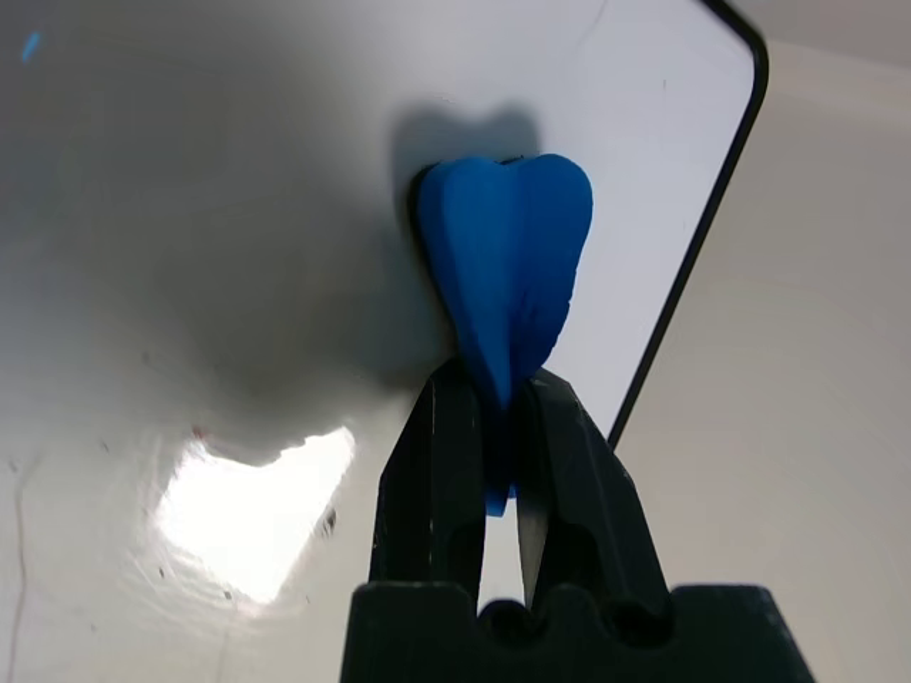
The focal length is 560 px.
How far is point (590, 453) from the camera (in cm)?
8.9
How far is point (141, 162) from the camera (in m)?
0.084
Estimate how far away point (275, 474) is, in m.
0.120
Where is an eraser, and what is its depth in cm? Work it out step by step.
Pixel: (506, 256)
Edges: (502, 163), (511, 399)
Apparent span = √((511 - 502)² + (399 - 163)²) = 236 px
Real span ≈ 4.4 cm
Depth = focal length · real span / apparent span = 560 · 4.4 / 236 = 10.4 cm
